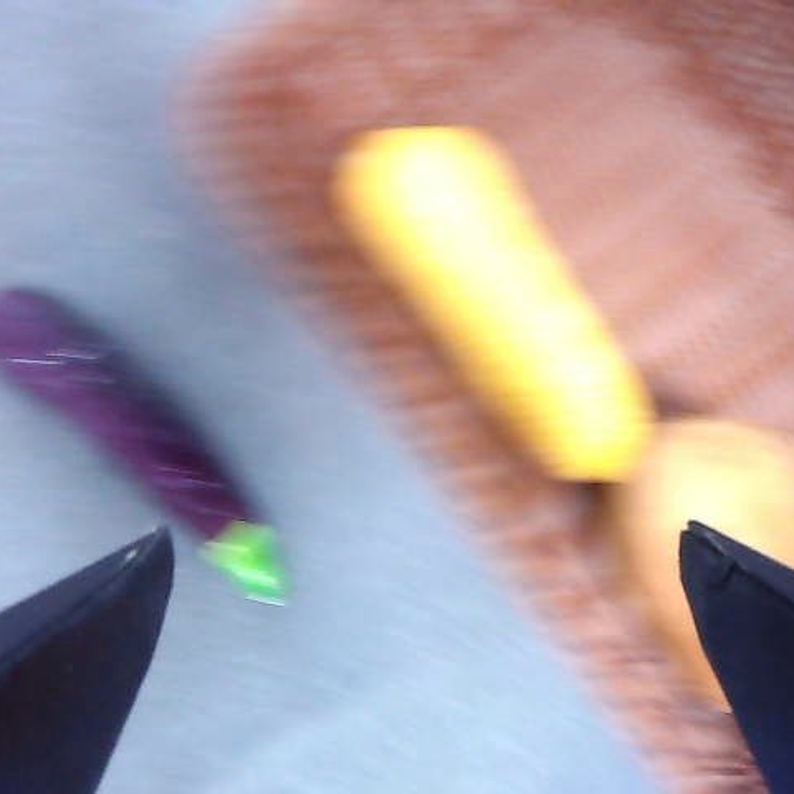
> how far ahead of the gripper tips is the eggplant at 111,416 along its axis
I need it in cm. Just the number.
16.9
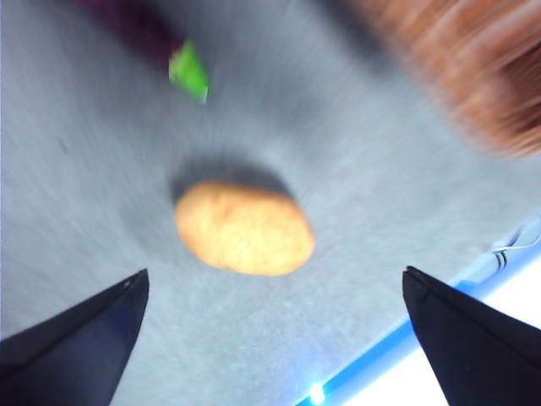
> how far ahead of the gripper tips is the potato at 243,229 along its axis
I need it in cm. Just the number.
9.5
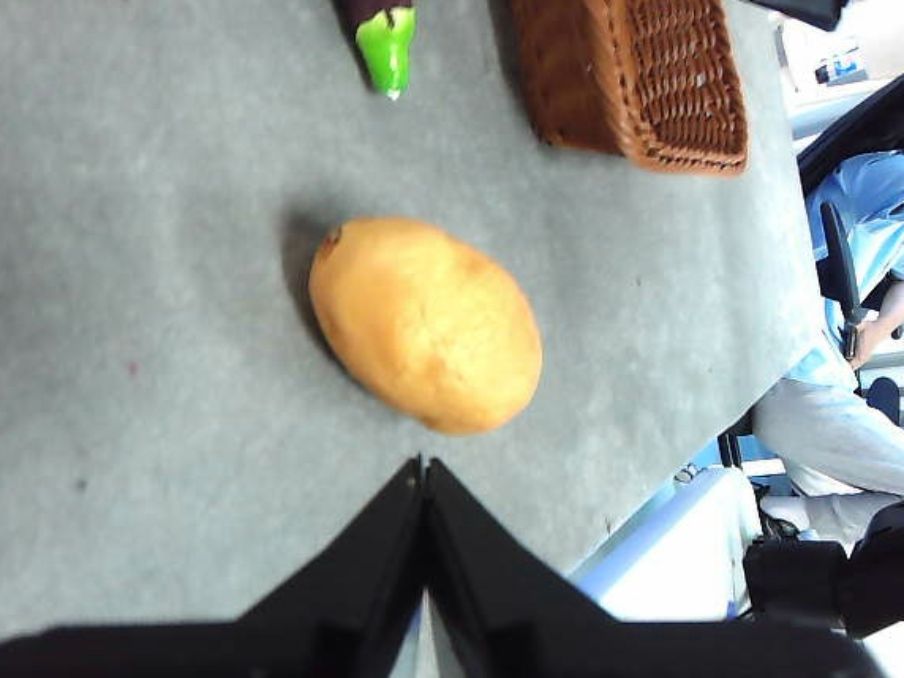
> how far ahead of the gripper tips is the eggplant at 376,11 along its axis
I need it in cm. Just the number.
17.9
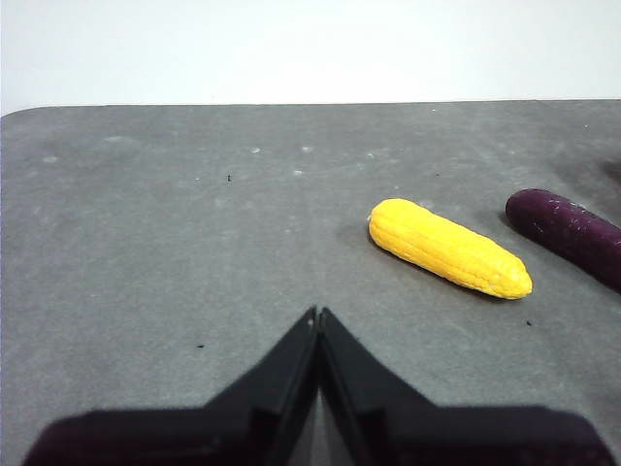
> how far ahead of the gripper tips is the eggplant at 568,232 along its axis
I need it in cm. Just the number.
22.1
